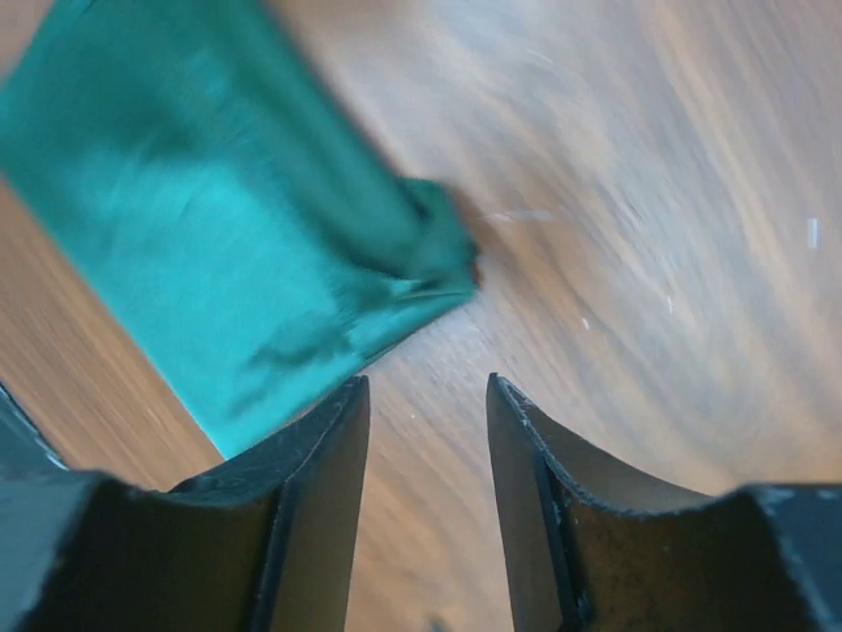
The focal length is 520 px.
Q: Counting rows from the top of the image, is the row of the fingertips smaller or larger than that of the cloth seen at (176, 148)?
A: Larger.
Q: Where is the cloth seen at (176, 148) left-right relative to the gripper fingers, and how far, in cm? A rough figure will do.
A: 13 cm to the left.
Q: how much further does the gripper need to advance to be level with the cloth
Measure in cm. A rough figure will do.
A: 16 cm.
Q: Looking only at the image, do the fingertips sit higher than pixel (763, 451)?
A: Yes.
